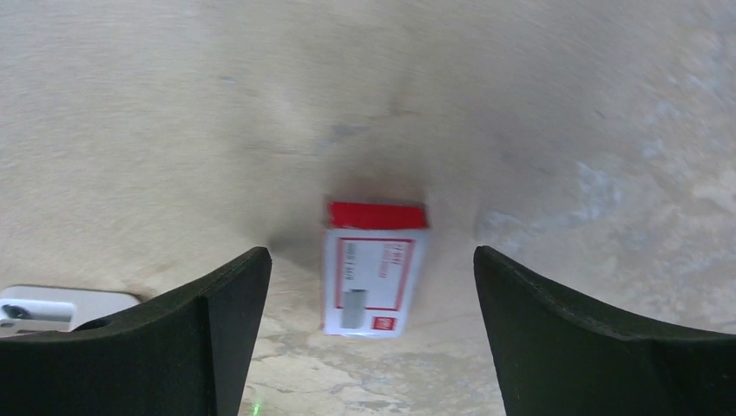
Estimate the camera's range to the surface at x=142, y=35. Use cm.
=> about 10.1 centimetres
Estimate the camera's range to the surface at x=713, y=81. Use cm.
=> about 11.5 centimetres
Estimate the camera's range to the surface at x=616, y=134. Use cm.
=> about 12.6 centimetres
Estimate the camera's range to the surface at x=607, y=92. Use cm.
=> about 11.6 centimetres
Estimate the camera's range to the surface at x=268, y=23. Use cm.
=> about 10.0 centimetres
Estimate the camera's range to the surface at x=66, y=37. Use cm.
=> about 10.1 centimetres
